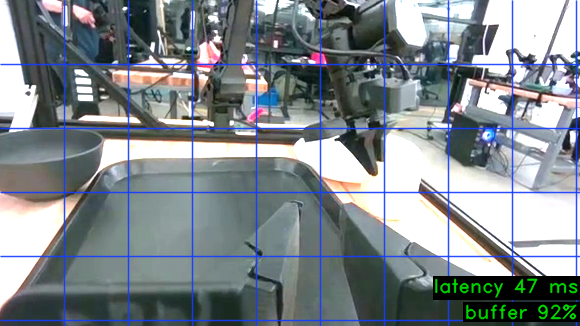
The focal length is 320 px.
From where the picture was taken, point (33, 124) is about 64.8 cm away.
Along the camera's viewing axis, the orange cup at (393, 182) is 45.0 cm out.
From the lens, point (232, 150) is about 69.1 cm away.
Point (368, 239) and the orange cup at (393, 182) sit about 39.5 cm from each other.
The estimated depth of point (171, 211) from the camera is 44.2 cm.
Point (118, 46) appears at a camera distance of 162.5 cm.
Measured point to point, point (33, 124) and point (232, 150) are 40.1 cm apart.
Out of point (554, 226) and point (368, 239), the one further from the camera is point (554, 226).
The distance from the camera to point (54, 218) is 40.6 cm.
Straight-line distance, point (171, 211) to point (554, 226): 246.1 cm.
